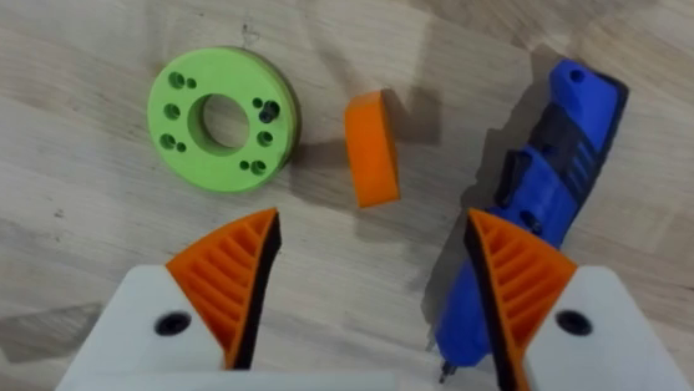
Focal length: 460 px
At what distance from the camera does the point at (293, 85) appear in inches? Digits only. 11.0
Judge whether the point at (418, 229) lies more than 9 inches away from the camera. yep
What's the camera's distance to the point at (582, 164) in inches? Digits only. 9.6
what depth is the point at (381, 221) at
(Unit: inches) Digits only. 12.1
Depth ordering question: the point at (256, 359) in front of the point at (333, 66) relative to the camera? nope
